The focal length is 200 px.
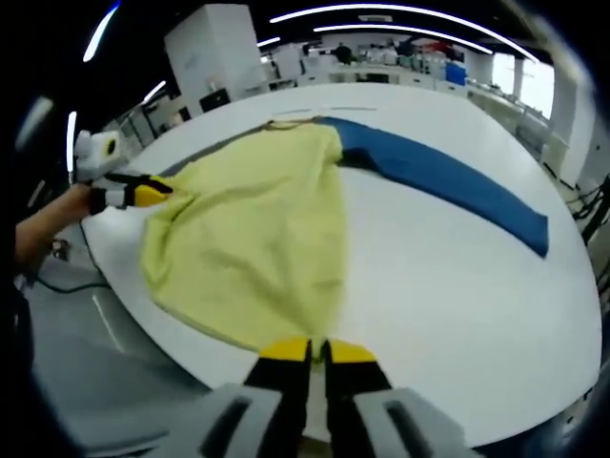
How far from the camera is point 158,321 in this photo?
145 mm

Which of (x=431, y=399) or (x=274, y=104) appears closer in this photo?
(x=431, y=399)

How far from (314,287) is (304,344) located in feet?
0.154

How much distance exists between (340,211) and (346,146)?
0.475ft

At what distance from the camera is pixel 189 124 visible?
3.106 ft

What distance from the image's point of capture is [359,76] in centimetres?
344.0

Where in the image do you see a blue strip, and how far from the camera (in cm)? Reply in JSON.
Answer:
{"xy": [448, 181], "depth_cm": 19.4}

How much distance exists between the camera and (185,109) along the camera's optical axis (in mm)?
2311

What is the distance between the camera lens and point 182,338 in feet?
0.435

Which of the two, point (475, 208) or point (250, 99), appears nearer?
point (475, 208)

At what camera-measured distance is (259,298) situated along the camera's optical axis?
144mm

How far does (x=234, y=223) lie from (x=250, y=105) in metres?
0.851

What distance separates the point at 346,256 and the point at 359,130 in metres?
0.265

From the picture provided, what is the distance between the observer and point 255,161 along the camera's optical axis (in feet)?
0.911

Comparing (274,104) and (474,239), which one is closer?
(474,239)

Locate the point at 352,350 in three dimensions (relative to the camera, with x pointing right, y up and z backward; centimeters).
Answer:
(2.0, -5.5, -9.4)

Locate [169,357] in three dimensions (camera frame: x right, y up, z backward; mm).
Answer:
(-128, -98, -122)

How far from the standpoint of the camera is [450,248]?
5.67 inches
